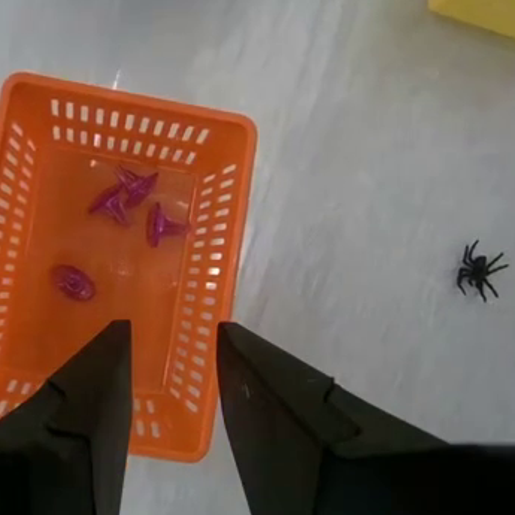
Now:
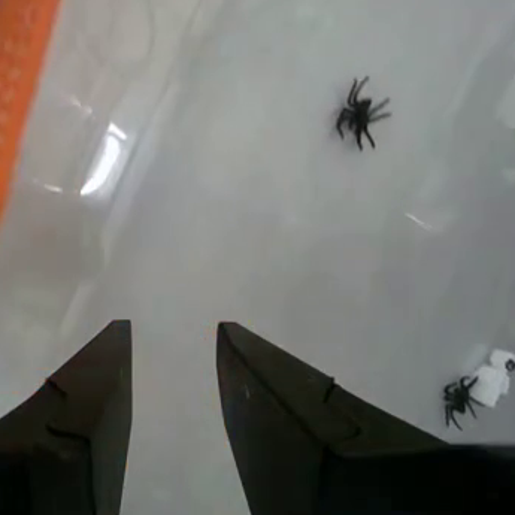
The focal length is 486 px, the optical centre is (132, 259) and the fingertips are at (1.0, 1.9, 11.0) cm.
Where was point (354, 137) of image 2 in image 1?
[476, 290]
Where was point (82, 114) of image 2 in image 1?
[251, 320]
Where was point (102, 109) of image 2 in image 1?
[267, 304]
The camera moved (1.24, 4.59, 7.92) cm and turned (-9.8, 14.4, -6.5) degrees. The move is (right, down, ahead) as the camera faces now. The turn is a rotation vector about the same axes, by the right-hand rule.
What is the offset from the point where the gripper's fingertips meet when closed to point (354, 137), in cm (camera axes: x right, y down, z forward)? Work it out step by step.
In image 1: (476, 290)
Lens distortion: small
Without the rotation = (476, 290) rotated by (9.8, -14.4, 6.5) degrees = (317, 235)
Shift in y = 235 − 137 = 98 px
Pixels from centre = 235 − 259 = -24 px
Depth = (focal length × move down − pixels from centre × move ahead) ÷ shift = (486 × 4.59 − (-24) × 7.92) ÷ 98 = (2230.74 − (-190.08)) ÷ 98 = 2420.82 ÷ 98 = 24.7 cm
Right of the camera = (x − centre x) × depth ÷ focal length = (354 − 132) × 24.7 ÷ 486 = 11.3 cm
Down from the camera = (y − centre y) × depth ÷ focal length = (137 − 259) × 24.7 ÷ 486 = -6.2 cm
Offset = (right, down, depth) − fingertips = (11.3, -6.2, 24.7) − (1.0, 1.9, 11.0) = (10.3, -8.1, 13.7) cm
Between the fingers? no
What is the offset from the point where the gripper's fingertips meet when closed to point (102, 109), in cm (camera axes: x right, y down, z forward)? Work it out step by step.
In image 1: (267, 304)
Lens distortion: small
Without the rotation = (267, 304) rotated by (9.8, -14.4, 6.5) degrees = (140, 228)
Shift in y = 228 − 109 = 119 px
Pixels from centre = 228 − 259 = -31 px
Depth = (focal length × move down − pixels from centre × move ahead) ÷ shift = (486 × 4.59 − (-31) × 7.92) ÷ 119 = (2230.74 − (-245.52)) ÷ 119 = 2476.26 ÷ 119 = 20.8 cm
Right of the camera = (x − centre x) × depth ÷ focal length = (102 − 132) × 20.8 ÷ 486 = -1.3 cm
Down from the camera = (y − centre y) × depth ÷ focal length = (109 − 259) × 20.8 ÷ 486 = -6.4 cm
Offset = (right, down, depth) − fingertips = (-1.3, -6.4, 20.8) − (1.0, 1.9, 11.0) = (-2.3, -8.3, 9.8) cm
Between the fingers? no
